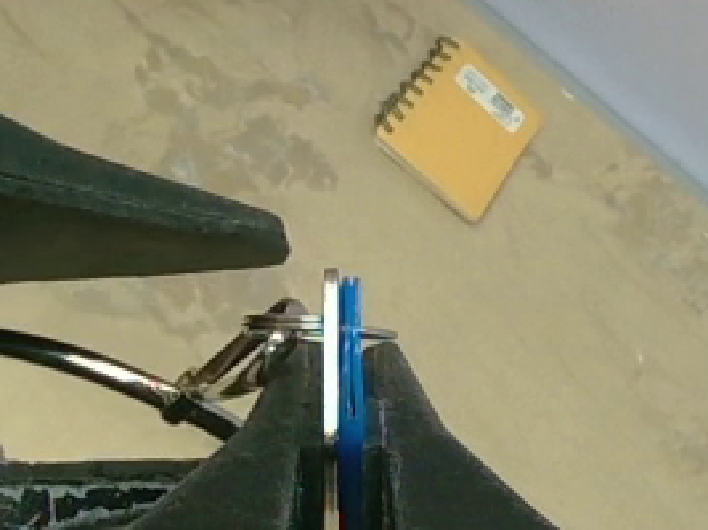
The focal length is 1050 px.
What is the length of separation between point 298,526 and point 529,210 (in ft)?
1.889

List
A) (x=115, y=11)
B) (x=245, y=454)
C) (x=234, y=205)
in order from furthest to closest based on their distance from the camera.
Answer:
(x=115, y=11)
(x=234, y=205)
(x=245, y=454)

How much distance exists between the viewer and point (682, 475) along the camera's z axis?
61.9 cm

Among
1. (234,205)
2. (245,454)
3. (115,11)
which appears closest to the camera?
(245,454)

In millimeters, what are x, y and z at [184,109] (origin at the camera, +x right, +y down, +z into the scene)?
(-92, -84, 564)

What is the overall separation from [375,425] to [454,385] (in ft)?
1.539

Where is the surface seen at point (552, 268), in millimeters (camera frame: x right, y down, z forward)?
(121, 2, 636)

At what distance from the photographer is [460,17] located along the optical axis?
2.250 ft

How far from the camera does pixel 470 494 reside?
90 mm

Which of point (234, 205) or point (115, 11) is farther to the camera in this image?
point (115, 11)

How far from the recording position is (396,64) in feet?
2.115

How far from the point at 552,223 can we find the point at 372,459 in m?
0.566

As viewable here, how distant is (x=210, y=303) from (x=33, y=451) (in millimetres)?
115

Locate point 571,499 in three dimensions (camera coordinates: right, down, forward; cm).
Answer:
(12.0, 13.0, 57.7)

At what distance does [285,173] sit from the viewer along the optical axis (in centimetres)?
57.7

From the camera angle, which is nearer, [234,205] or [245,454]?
[245,454]

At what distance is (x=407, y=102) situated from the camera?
0.622 m

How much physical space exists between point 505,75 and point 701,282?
189 mm

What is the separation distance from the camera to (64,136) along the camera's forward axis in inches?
20.72

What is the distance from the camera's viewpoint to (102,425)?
1.574ft

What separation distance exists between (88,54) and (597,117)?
1.129 ft

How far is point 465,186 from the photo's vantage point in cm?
62.0
